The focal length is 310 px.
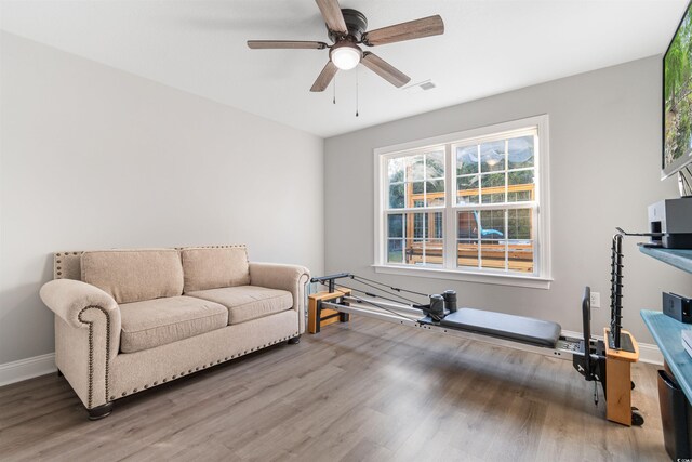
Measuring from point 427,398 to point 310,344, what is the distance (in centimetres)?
124

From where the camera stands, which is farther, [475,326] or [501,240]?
[501,240]

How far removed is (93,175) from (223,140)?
1272mm

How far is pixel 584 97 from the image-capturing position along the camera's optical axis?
2.73 m

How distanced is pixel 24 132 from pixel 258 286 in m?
2.11

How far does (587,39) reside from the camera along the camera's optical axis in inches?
88.9

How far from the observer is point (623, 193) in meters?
2.57

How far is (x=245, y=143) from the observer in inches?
144

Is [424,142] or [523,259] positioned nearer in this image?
[523,259]

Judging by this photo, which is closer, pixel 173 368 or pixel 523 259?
pixel 173 368

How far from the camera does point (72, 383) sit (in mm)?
1870

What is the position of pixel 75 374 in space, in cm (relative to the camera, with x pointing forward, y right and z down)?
(183, -161, 86)

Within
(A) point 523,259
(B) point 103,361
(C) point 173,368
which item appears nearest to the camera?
(B) point 103,361

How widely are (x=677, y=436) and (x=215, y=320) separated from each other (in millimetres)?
2540

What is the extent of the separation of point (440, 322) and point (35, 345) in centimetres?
302

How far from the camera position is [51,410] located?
70.9 inches

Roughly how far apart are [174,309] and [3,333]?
1223 mm

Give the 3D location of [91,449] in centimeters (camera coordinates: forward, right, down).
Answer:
(147, -122, 105)

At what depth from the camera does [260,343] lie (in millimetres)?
2541

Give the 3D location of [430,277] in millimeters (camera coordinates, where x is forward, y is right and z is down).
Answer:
(3635, 1002, 549)

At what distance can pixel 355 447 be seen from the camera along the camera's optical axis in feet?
4.90

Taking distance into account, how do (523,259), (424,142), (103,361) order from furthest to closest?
(424,142) > (523,259) > (103,361)

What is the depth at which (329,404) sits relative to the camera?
1865mm
